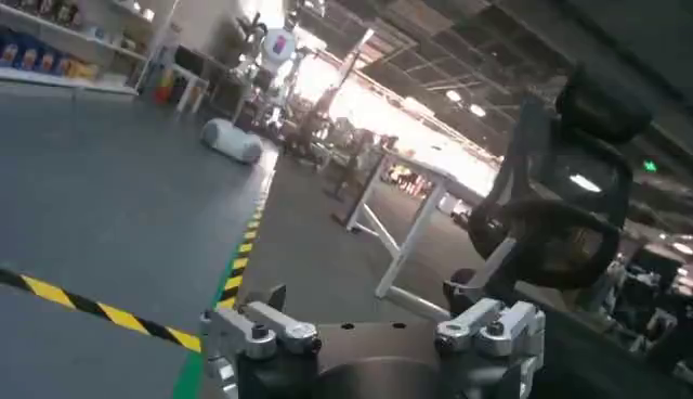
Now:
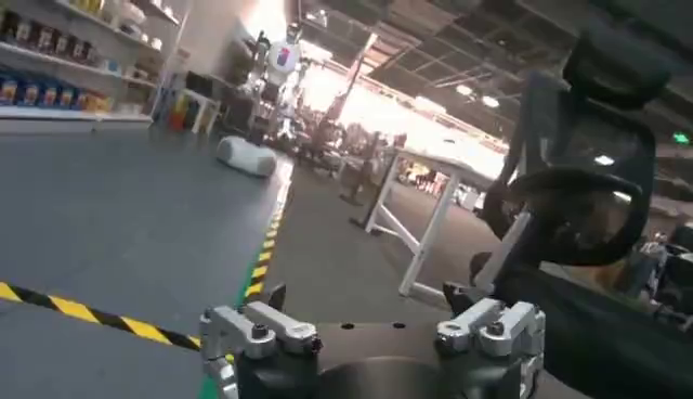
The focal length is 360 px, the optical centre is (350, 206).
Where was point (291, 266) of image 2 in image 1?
[272, 259]
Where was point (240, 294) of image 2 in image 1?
[219, 286]
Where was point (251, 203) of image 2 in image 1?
[234, 190]
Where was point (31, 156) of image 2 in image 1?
[5, 122]
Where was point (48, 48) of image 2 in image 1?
[31, 7]
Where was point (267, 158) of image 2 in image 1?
[254, 145]
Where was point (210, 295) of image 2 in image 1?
[190, 285]
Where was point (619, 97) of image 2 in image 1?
[605, 131]
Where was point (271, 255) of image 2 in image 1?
[252, 247]
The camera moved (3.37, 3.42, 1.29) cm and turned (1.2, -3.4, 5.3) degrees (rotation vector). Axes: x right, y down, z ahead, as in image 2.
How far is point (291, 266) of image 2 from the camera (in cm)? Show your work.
In image 1: (272, 259)
Lens distortion: small
Corrected for the turn = (272, 259) rotated by (-1.2, 3.4, -5.3) degrees = (299, 272)
Parallax in x = 299 - 291 = 8 px, too small to triangulate
Estimated depth: about 177.5 cm
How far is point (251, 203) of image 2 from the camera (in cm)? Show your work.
In image 1: (234, 190)
Lens distortion: small
Corrected for the turn = (234, 190) rotated by (-1.2, 3.4, -5.3) degrees = (257, 207)
Parallax in x = 257 - 251 = 6 px, too small to triangulate
Estimated depth: about 264.6 cm
